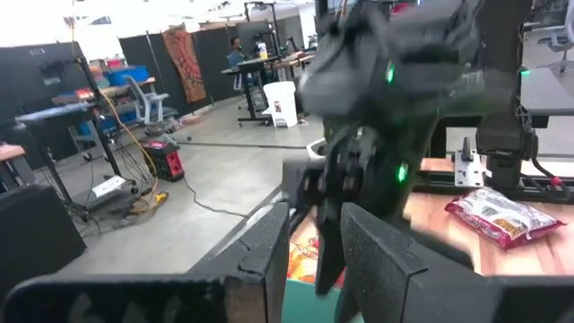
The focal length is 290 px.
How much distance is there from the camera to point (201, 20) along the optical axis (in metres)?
5.11

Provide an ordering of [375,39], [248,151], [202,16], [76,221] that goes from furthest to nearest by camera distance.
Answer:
[202,16], [248,151], [76,221], [375,39]

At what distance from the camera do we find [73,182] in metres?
3.22

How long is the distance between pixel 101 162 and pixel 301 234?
3.94 m

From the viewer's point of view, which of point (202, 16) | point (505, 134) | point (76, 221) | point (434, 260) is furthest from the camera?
point (202, 16)

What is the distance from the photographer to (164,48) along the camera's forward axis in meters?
4.83

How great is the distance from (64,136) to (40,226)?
2394 mm

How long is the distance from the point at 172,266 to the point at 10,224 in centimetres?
98.8

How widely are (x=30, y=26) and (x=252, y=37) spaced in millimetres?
2712

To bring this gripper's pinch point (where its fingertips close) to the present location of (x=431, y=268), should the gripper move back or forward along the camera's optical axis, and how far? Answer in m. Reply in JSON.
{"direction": "back", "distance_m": 0.050}

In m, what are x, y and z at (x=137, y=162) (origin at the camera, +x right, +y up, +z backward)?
(-1.772, 0.016, -3.375)

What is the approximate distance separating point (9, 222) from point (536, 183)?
248.4cm

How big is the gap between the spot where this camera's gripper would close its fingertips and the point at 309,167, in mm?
113

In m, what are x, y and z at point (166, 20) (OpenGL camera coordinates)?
(-2.069, 2.420, -4.843)

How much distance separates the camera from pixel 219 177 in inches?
118.72

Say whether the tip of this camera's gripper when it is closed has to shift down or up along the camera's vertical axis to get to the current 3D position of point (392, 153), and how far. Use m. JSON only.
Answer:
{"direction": "up", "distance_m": 0.027}

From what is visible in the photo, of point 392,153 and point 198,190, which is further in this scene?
point 198,190

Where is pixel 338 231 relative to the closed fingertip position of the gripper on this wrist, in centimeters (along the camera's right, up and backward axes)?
(3.7, -4.5, -17.1)

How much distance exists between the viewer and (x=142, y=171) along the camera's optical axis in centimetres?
326.8

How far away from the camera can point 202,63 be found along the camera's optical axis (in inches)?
205.70

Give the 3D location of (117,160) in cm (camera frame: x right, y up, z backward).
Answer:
(-206.4, 4.9, -345.3)

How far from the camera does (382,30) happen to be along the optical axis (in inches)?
7.37

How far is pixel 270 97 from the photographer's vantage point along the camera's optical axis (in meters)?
3.88

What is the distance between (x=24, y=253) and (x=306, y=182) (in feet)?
7.79

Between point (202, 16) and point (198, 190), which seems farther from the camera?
point (202, 16)

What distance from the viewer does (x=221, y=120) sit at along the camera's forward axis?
5.09 meters

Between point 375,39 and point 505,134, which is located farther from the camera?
point 505,134
